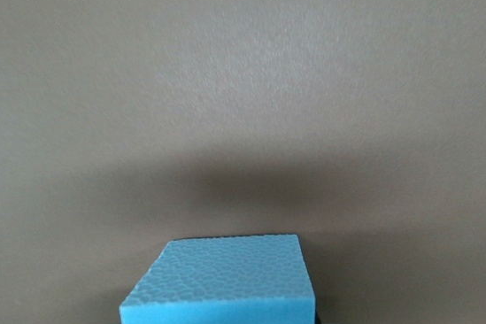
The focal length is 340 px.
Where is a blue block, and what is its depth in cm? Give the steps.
Position in the image: (219, 312)
Opposite edges: (119, 308), (314, 308)
Span in pixels = 314 - 119 = 195 px
Actual span ≈ 5.9 cm
Depth = focal length * actual span / span in pixels = 340 * 5.9 / 195 = 10.3 cm
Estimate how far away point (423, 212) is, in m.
0.150
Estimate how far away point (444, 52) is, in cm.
14.0
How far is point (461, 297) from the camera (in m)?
0.156
